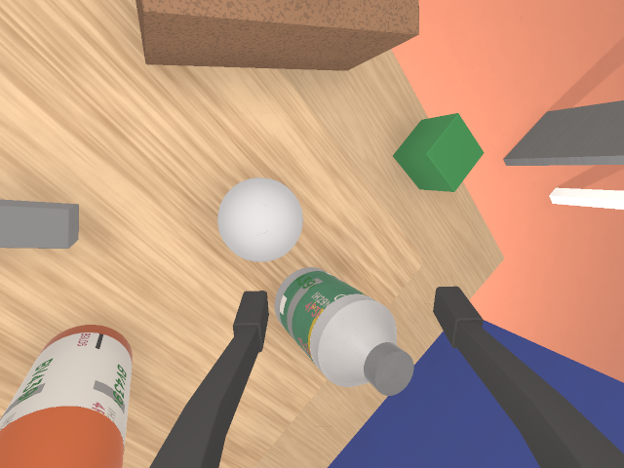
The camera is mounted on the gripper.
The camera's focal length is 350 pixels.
- Figure out the distance from the fingertips to the bottle at pixel [71, 404].
- Approx. 15.7 centimeters.
- Figure out the distance from the fingertips to the block at pixel [439, 153].
- Approx. 22.8 centimeters.
- Figure out the distance from the fingertips to the block at pixel [38, 224].
- Approx. 20.4 centimeters.
- Figure out the distance from the fingertips to pixel [130, 167].
- Approx. 21.1 centimeters.
- Figure out the distance from the fingertips to the bottle at pixel [343, 331].
- Approx. 10.5 centimeters.
- Figure out the distance from the fingertips to pixel [0, 373].
- Approx. 27.4 centimeters.
